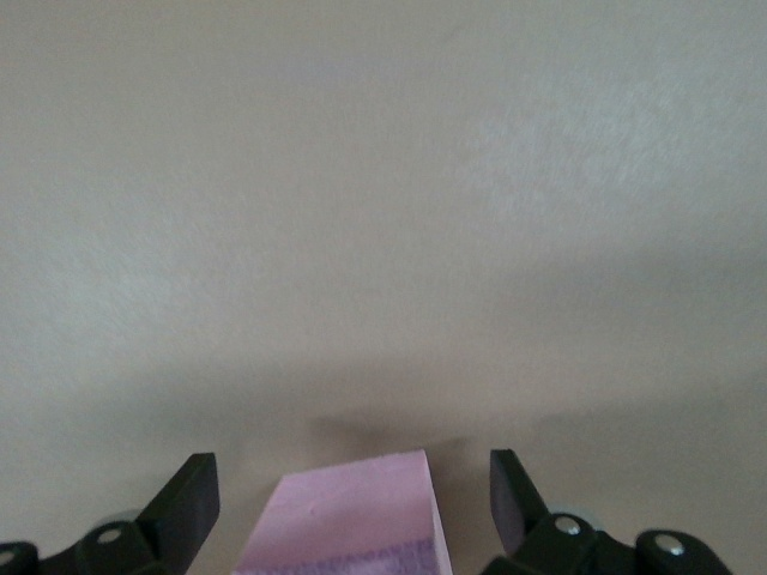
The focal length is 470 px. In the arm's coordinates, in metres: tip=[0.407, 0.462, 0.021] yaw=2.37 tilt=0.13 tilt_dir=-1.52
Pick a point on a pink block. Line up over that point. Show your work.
Pink block: at (363, 518)
Going straight down, the gripper lands at: (365, 434)
Offset right in the image ≈ 0.006 m
Offset up in the image ≈ -0.009 m
Image right, in the arm's axes = (cos(yaw), sin(yaw)) = (cos(2.37), sin(2.37)) = (-0.717, 0.697)
Image up, in the arm's axes = (-sin(yaw), cos(yaw)) = (-0.697, -0.717)
Move = offset right * image right + offset up * image up = 0.006 * (-0.717, 0.697) + (-0.009) * (-0.697, -0.717) = (0.002, 0.011) m
Goal = tip + move = (0.407, 0.462) + (0.002, 0.011) = (0.409, 0.473) m
Length of the move = sqrt(0.002^2 + 0.011^2) = 0.011 m
Already lined up (within 0.02 m)? 0.011 < 0.02, so yes
